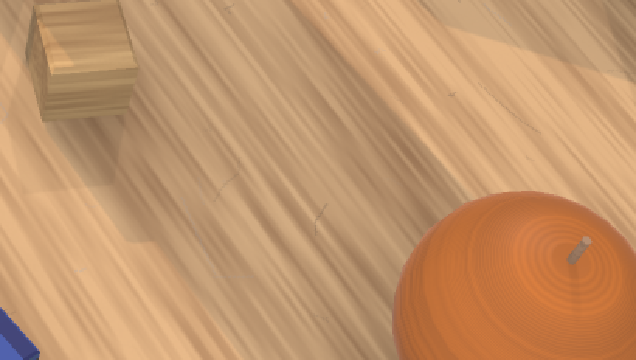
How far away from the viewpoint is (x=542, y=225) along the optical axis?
400 mm

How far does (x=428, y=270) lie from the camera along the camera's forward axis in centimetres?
40.3

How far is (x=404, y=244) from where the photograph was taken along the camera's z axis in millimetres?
467

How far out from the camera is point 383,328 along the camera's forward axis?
44.8 centimetres

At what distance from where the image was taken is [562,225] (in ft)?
1.317

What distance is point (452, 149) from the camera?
19.41 inches

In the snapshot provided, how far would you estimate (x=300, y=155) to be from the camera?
475 mm
